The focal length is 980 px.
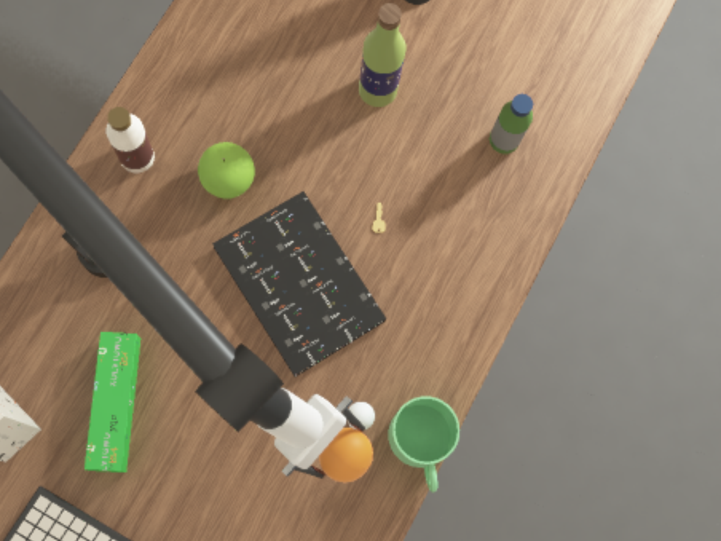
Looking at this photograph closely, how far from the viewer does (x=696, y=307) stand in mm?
2252

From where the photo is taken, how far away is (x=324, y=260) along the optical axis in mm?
1427

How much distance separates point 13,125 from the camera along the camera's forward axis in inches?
36.89

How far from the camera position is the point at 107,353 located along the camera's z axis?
1361 millimetres

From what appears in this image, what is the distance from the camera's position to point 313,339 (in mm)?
1398

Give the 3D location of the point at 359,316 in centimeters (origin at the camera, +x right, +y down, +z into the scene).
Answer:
(-0.1, 6.7, 140.9)

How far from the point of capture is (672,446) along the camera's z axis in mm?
2169

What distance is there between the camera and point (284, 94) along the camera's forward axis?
151.1cm

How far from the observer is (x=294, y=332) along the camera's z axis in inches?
55.06

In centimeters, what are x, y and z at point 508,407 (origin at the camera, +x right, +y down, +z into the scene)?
(32.8, 30.5, 217.1)

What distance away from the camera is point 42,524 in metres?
1.319
